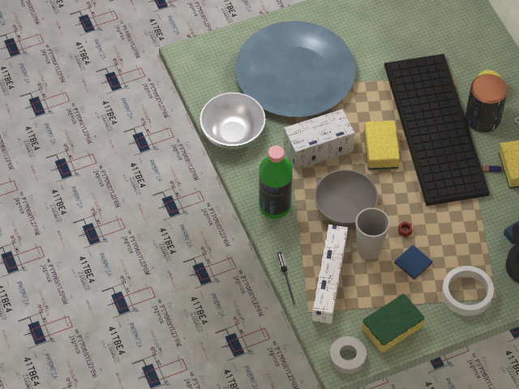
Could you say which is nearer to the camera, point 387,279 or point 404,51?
point 387,279

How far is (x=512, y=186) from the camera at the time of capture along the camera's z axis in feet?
10.38

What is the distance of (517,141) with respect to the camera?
10.454 feet

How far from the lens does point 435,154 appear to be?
3.19m

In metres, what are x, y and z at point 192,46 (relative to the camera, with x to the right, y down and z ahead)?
(-0.143, -0.316, 3.360)

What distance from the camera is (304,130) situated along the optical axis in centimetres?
316.0

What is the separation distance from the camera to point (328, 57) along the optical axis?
3336 mm

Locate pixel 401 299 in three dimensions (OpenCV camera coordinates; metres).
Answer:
(0.269, 0.199, 2.988)

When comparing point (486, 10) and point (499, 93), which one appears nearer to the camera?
point (499, 93)

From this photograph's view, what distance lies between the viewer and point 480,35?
133.09 inches

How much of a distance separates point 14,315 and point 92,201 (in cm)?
37.0

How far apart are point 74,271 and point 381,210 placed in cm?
112.0

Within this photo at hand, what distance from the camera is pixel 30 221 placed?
3.96m

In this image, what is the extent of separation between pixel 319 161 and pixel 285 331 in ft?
2.36

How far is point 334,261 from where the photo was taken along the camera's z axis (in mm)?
3023

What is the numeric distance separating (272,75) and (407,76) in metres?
0.28
